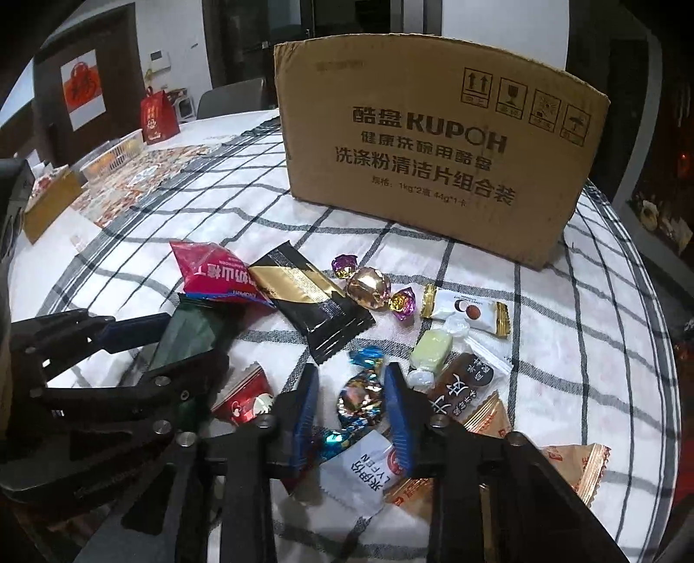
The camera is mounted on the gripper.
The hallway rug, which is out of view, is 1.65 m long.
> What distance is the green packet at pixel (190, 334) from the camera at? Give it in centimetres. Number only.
13.7
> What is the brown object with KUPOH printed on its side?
It is a cardboard box with Chinese writing and handling symbols on it.
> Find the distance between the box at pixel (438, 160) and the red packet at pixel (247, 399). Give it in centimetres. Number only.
17.9
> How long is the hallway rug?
The hallway rug is 1.65 m long.
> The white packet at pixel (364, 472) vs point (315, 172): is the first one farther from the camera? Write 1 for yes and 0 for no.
0
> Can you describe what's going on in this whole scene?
A black gripper is reaching over a table covered with a white and dark checked cloth, where various wrapped sweets and snacks are scattered. A printed cardboard box stands behind them. Further back there is another table with a red bag on it, along with a chair and a door.
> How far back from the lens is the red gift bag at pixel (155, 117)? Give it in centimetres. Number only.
53.4
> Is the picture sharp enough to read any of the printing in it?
Yes, the larger printing is clear enough to read, though the far background is softer and darker.
